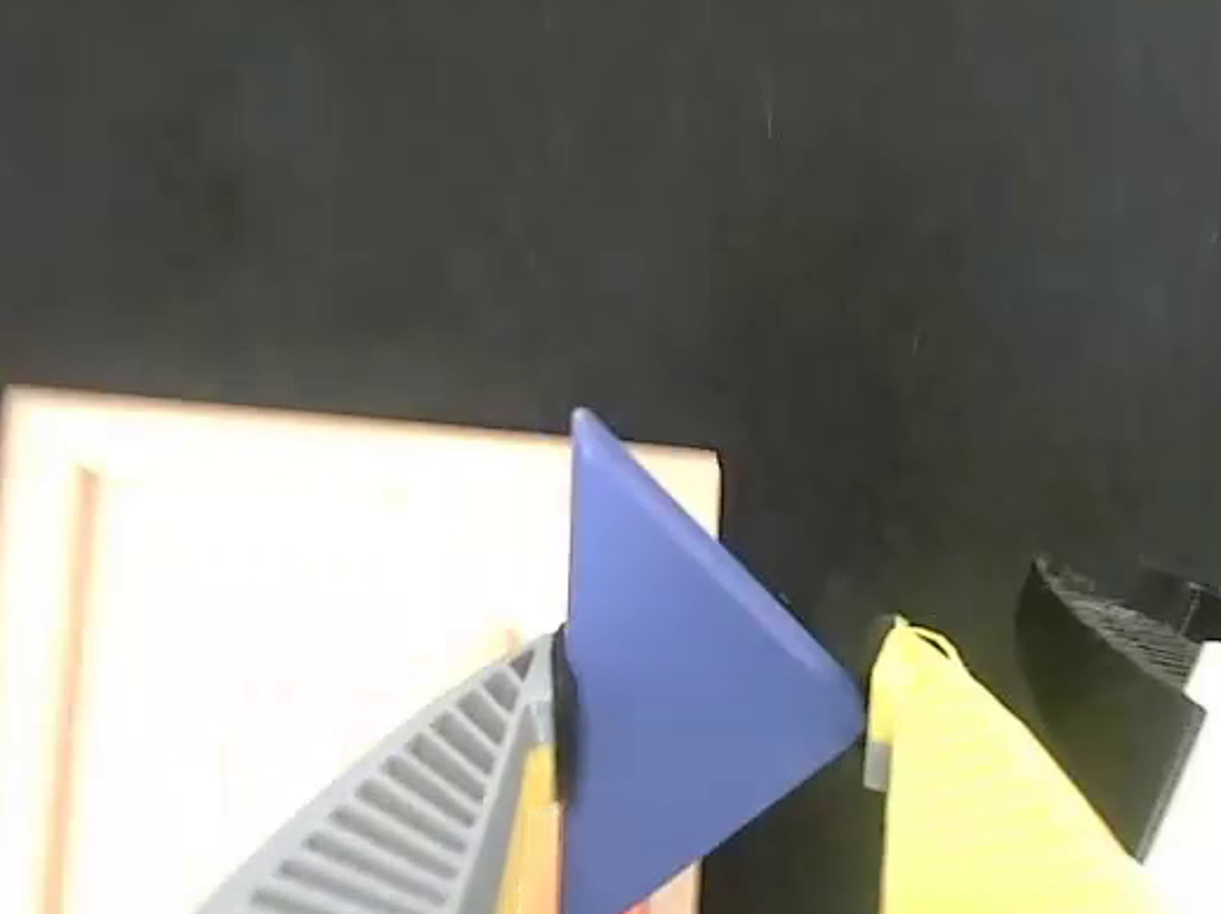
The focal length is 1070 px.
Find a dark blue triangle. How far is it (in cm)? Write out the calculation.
Position in the image: (710, 703)
Edges: (577, 679), (855, 686)
Apparent size = sqrt((855 - 577)^2 + (686 - 679)^2) = 278 px
True size: about 3.2 cm
Depth = focal length * true size / apparent size = 1070 * 3.2 / 278 = 12.3 cm
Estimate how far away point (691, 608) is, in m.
0.117
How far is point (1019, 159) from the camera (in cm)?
24.6
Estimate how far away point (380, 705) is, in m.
0.193
